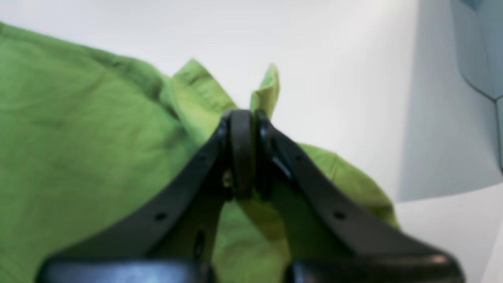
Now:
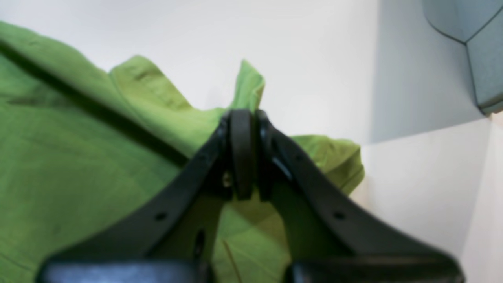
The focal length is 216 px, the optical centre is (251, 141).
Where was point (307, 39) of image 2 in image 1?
[339, 85]
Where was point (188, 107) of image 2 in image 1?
hidden
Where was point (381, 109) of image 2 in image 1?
[409, 166]
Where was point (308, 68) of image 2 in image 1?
[338, 117]
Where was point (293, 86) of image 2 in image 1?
[322, 134]
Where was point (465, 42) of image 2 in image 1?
[495, 99]
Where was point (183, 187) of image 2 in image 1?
on the gripper
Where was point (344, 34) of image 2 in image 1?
[376, 82]
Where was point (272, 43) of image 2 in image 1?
[303, 87]
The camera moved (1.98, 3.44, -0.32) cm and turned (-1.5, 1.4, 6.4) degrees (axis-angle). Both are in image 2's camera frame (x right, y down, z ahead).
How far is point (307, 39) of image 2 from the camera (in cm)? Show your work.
Same point in image 1: (339, 85)
Lens distortion: small
Without the rotation = (339, 85) rotated by (1.5, -1.4, -6.4) degrees = (327, 70)
Parallax in y = 70 - 39 = 31 px
Pixels from centre = 70 - 141 = -71 px
Depth = (focal length * move down - pixels from centre * move ahead) / parallax = (216 * 3.44 - (-71) * (-0.32)) / 31 = (743.04 - 22.72) / 31 = 720.32 / 31 = 23.2 cm
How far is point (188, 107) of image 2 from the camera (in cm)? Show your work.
Same point in image 1: hidden, so can't triangulate
Depth: about 16.8 cm
